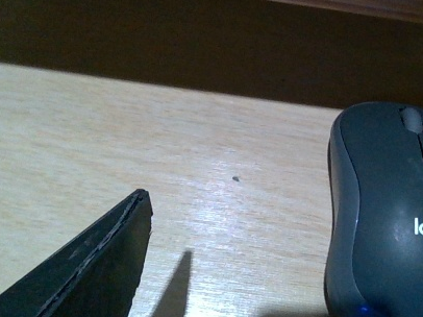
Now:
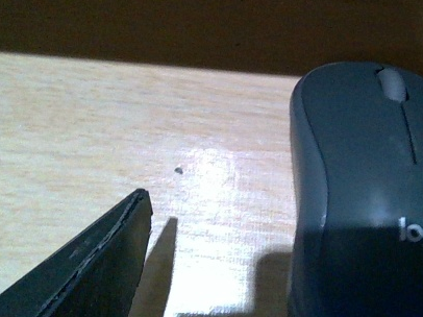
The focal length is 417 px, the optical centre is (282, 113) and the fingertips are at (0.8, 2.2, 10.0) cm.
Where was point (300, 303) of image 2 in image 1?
[335, 281]
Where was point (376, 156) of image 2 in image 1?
[398, 173]
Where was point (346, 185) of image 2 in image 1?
[374, 194]
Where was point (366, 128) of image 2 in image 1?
[388, 151]
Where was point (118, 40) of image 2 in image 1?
[186, 72]
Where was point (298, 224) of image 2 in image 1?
[335, 224]
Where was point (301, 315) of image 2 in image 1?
[335, 290]
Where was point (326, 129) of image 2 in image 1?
[359, 152]
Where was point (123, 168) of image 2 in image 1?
[191, 174]
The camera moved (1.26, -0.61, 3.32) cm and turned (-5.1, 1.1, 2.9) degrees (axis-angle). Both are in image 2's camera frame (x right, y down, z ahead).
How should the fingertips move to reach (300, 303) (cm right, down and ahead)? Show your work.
Match in image 1: (335, 281)
Lens distortion: small
With the camera's turn undone = (335, 281) rotated by (5.1, -1.1, -2.9) degrees = (333, 236)
Shift in y = 236 - 303 = -67 px
Pixels from centre = 236 - 113 = 123 px
Depth = (focal length × move down - pixels from centre × move ahead) / shift = (417 × (-0.61) - 123 × 3.32) / (-67) = (-254.37 - 408.36) / (-67) = -662.73 / (-67) = 9.9 cm
Right of the camera = (x - centre x) × depth / focal length = (300 - 282) × 9.9 / 417 = 0.4 cm
Down from the camera = (y - centre y) × depth / focal length = (303 - 113) × 9.9 / 417 = 4.5 cm
Offset = (right, down, depth) - fingertips = (0.4, 4.5, 9.9) - (0.8, 2.2, 10.0) = (-0.4, 2.3, -0.1) cm
Is that point where the fingertips would close? no
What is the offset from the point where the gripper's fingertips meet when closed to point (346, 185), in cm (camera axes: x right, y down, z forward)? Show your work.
Match in image 1: (374, 194)
Lens distortion: small
With the camera's turn undone = (374, 194) rotated by (5.1, -1.1, -2.9) degrees = (368, 151)
Shift in y = 151 - 185 = -34 px
Pixels from centre = 151 - 113 = 38 px
Depth = (focal length × move down - pixels from centre × move ahead) / shift = (417 × (-0.61) - 38 × 3.32) / (-34) = (-254.37 - 126.16) / (-34) = -380.53 / (-34) = 11.2 cm
Right of the camera = (x - centre x) × depth / focal length = (346 - 282) × 11.2 / 417 = 1.7 cm
Down from the camera = (y - centre y) × depth / focal length = (185 - 113) × 11.2 / 417 = 1.9 cm
Offset = (right, down, depth) - fingertips = (1.7, 1.9, 11.2) - (0.8, 2.2, 10.0) = (0.9, -0.3, 1.2) cm
Is that point where the fingertips would close? maybe
